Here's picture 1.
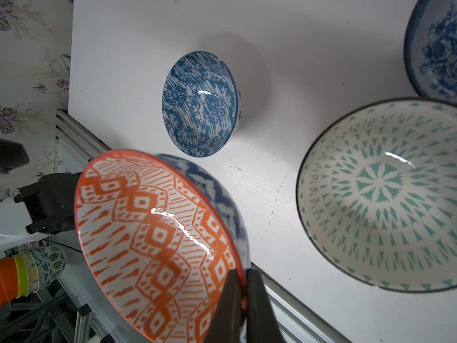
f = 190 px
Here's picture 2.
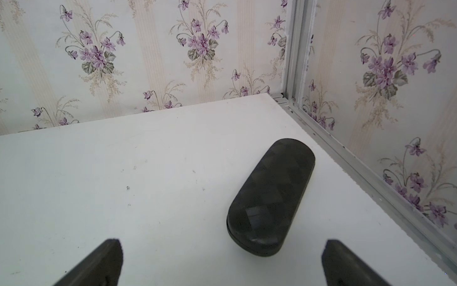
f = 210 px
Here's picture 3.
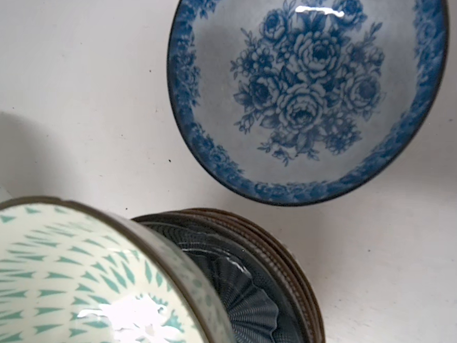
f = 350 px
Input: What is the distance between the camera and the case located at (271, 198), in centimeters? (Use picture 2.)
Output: Maybe 22.8 cm.
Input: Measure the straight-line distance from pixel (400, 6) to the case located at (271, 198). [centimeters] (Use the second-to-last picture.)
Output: Best guess: 30.0 cm.
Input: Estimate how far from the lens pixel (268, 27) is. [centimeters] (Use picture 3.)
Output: Somewhere near 19.9 cm.
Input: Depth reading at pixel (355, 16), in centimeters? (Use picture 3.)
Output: It's roughly 18.2 cm from the lens.
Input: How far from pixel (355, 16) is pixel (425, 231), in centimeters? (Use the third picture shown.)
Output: It comes to 10.7 cm.
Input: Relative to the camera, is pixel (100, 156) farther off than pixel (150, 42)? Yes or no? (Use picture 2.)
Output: No.
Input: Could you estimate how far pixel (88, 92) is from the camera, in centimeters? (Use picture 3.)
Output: I'd estimate 26.1 cm.
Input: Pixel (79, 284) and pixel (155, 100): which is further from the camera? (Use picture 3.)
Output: Pixel (155, 100) is the more distant one.
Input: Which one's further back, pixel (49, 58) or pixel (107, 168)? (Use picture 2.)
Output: Pixel (49, 58) is deeper.
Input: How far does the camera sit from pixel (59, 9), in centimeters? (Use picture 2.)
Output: Maybe 35.7 cm.
